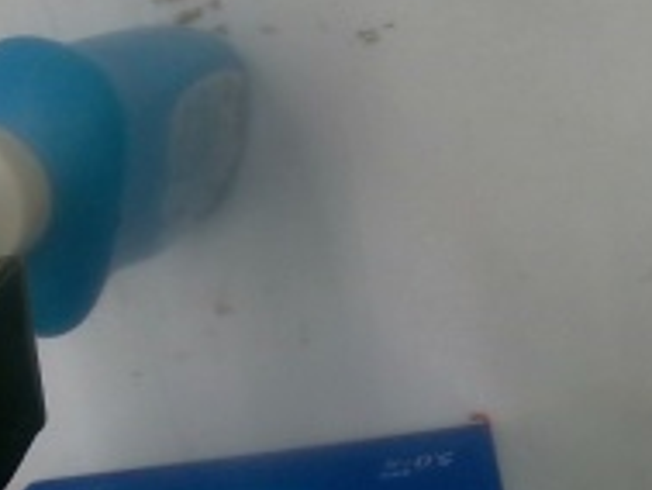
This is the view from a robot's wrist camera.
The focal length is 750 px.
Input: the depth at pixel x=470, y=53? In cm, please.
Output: 32.0 cm.
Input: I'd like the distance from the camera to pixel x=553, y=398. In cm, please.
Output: 35.7 cm.
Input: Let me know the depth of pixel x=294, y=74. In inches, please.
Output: 13.0 in.
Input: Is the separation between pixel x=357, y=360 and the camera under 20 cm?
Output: No.
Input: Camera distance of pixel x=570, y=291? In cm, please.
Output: 34.3 cm.
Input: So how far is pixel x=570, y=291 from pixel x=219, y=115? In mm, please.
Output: 176 mm.
